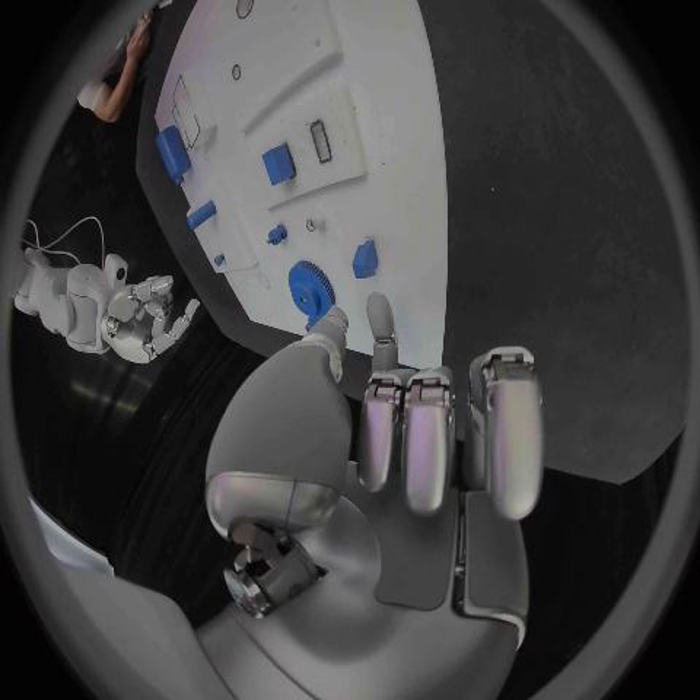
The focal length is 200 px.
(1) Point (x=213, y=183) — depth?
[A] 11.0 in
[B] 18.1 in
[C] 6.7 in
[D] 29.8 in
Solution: C
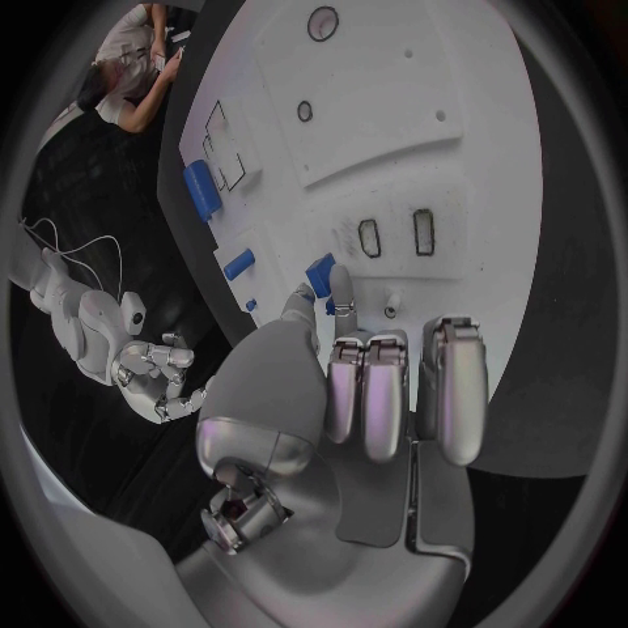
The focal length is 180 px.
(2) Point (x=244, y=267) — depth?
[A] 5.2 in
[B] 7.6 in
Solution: B
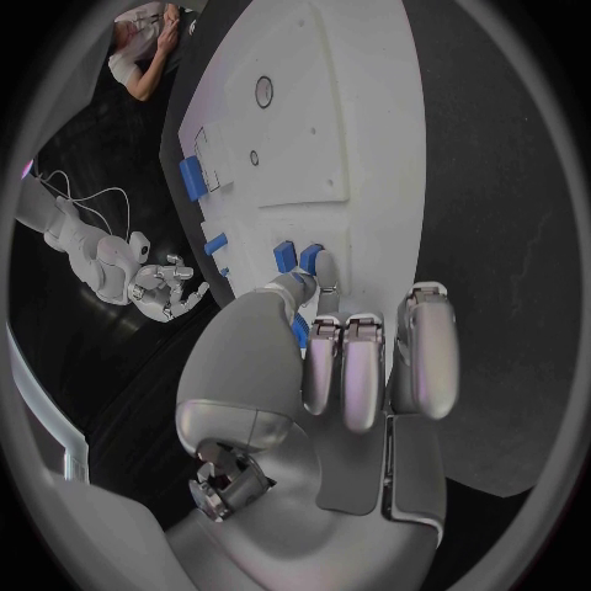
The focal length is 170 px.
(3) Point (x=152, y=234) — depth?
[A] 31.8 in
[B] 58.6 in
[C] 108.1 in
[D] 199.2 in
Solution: A
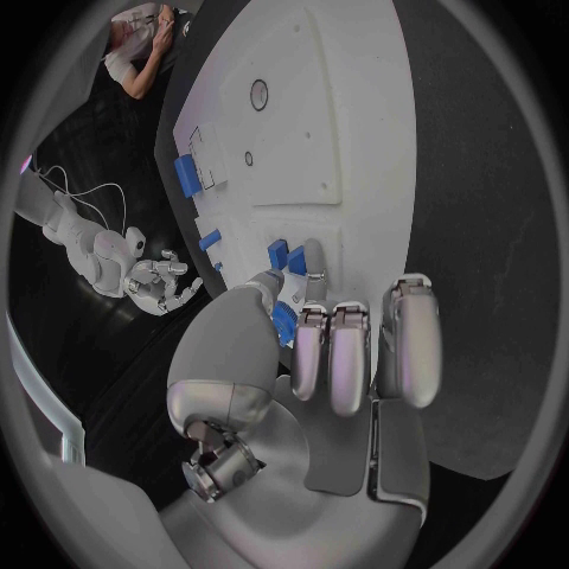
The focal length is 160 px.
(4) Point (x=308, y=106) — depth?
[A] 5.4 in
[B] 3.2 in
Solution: B
